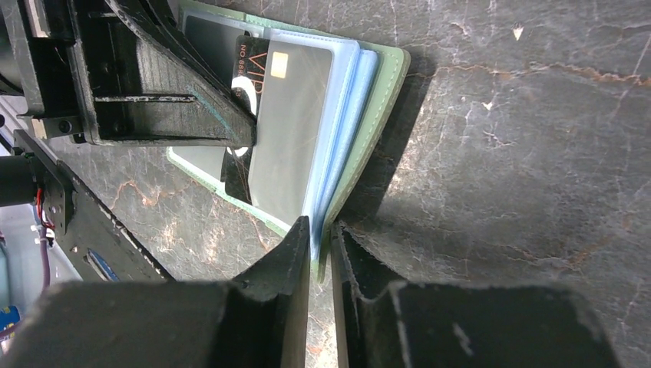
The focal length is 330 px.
Which is more likely to get stuck when fed through a small hole, the lowest grey card at [297, 69] or the dark credit card at [247, 83]?
A: the dark credit card
B: the lowest grey card
B
If a short strip of tape had to go all the way around its width, which is it more likely to reach around, the dark credit card at [247, 83] or the lowest grey card at [297, 69]?
A: the lowest grey card
B: the dark credit card
B
